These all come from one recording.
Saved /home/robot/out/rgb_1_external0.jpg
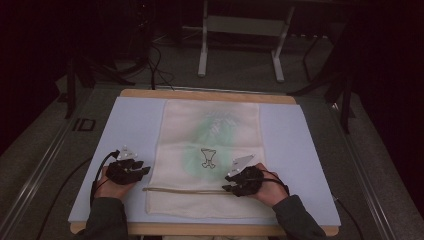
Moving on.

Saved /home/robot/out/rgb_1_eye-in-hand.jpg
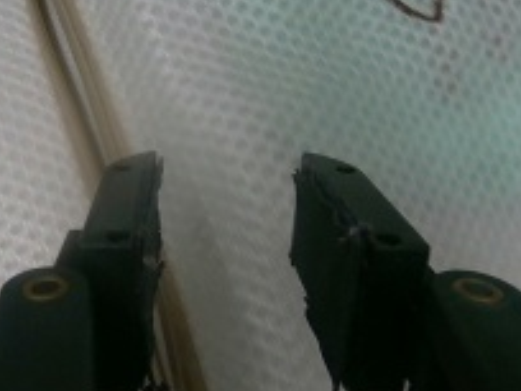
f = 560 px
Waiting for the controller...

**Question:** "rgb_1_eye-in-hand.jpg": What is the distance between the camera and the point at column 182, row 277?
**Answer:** 0.139 meters.

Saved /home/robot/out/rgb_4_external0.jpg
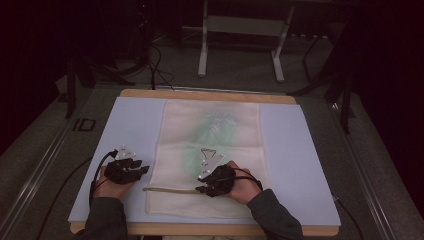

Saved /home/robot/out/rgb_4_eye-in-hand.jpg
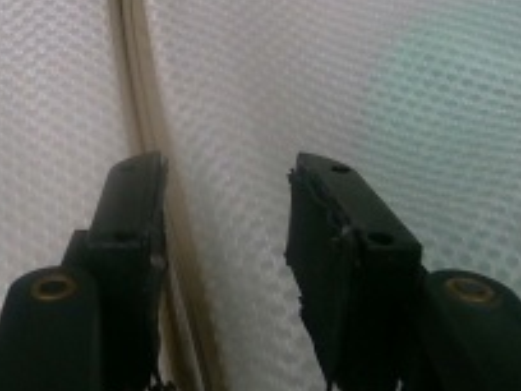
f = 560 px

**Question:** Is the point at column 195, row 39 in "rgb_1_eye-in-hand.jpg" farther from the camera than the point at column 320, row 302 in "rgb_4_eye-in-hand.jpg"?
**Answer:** Yes.

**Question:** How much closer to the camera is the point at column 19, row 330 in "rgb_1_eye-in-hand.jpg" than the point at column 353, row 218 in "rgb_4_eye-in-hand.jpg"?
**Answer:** 0.022 meters.

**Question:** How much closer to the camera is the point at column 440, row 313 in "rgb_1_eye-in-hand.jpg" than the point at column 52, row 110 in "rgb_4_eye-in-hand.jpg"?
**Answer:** 0.088 meters.

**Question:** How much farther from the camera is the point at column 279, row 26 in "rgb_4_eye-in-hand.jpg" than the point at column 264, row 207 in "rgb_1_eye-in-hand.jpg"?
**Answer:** 0.032 meters.

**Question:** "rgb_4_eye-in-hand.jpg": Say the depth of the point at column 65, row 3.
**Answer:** 0.166 meters.

